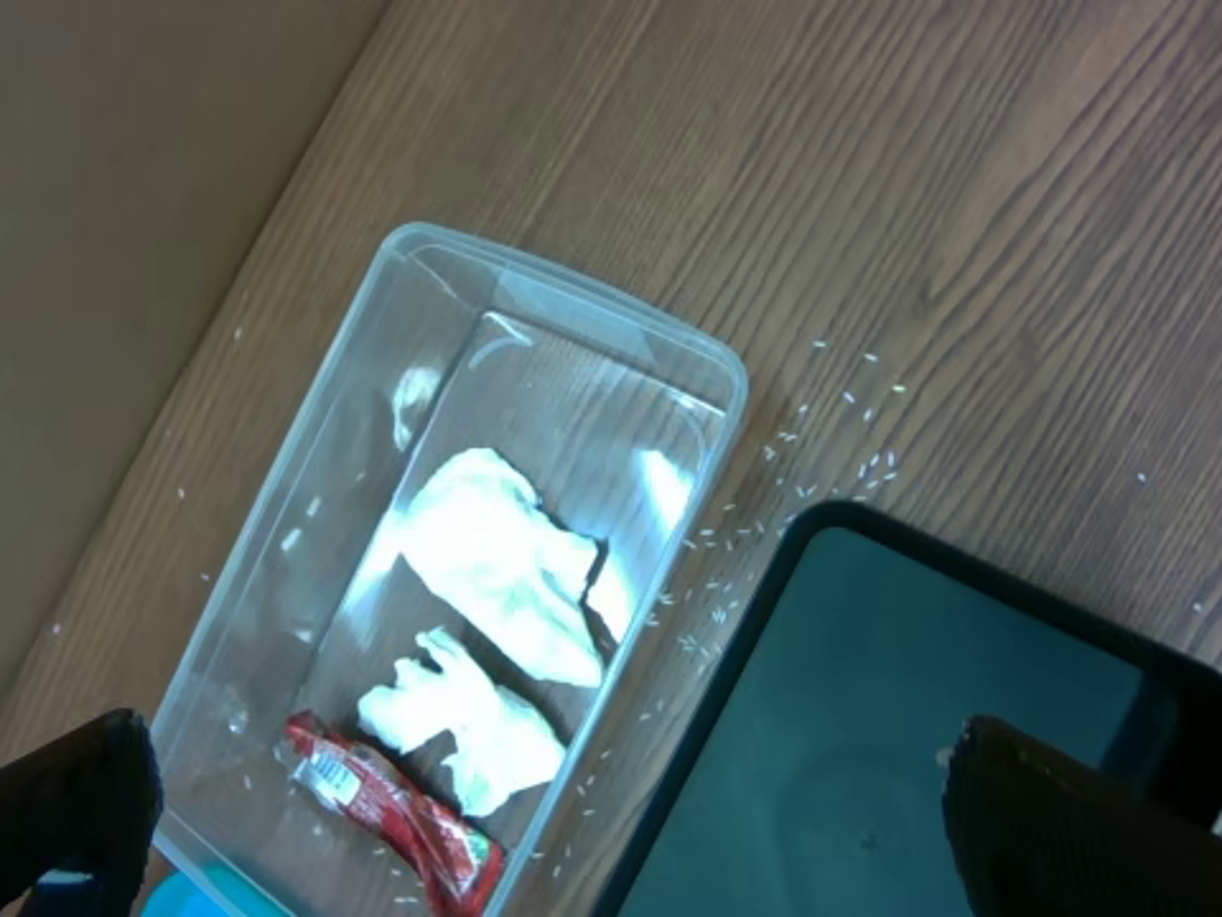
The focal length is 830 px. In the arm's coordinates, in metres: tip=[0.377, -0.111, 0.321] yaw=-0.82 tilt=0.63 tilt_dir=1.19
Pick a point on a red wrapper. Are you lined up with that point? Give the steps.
Red wrapper: at (347, 775)
Where the gripper would land if lowered straight down: (744, 612)
Error right in the image ≈ -0.206 m
Error up in the image ≈ -0.091 m
Image right, in the arm's axes = (cos(yaw), sin(yaw)) = (cos(-0.82), sin(-0.82)) = (0.682, -0.731)
Image up, in the arm's axes = (-sin(yaw), cos(yaw)) = (0.731, 0.682)
Move = error right × image right + error up × image up = -0.206 × (0.682, -0.731) + (-0.091) × (0.731, 0.682) = (-0.207, 0.089) m
New position = tip + move = (0.377, -0.111) + (-0.207, 0.089) = (0.170, -0.022) m
Distance to move = √((-0.207)² + 0.089²) = 0.225 m
Lined up (within 0.02 m)? 0.225 ≥ 0.02, so no
